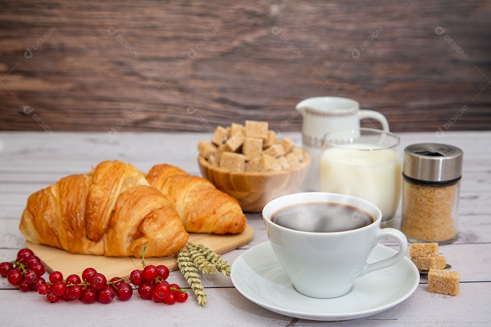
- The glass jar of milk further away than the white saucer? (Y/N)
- Y.
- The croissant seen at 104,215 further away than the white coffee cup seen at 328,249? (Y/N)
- Y.
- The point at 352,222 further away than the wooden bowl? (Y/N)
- N.
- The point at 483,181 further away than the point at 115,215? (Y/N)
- Y.
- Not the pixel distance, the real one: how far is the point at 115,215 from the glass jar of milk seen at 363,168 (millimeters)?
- 253 mm.
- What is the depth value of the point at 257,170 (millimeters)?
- 798 mm.
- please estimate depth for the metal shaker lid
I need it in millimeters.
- 710 mm.
